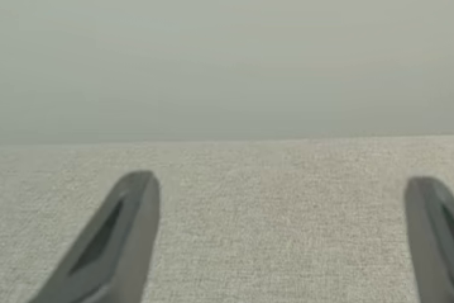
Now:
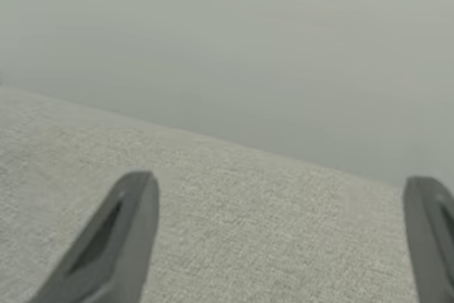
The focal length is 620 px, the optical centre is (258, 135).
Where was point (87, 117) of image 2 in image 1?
out of view
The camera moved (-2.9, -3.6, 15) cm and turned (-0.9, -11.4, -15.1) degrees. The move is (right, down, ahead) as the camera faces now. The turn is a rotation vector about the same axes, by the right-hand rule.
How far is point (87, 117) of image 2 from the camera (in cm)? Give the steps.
Same point in image 1: out of view, so can't triangulate
Estimated depth ≈ 41.9 cm
